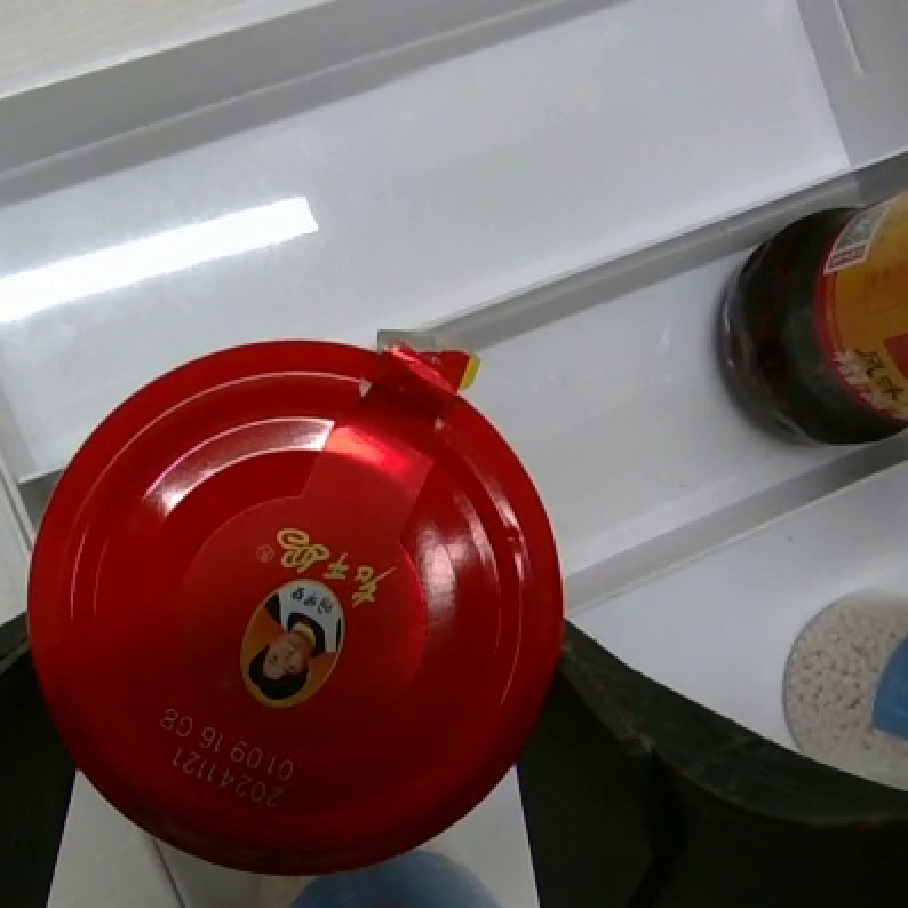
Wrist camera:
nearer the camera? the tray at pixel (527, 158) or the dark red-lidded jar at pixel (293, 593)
The dark red-lidded jar.
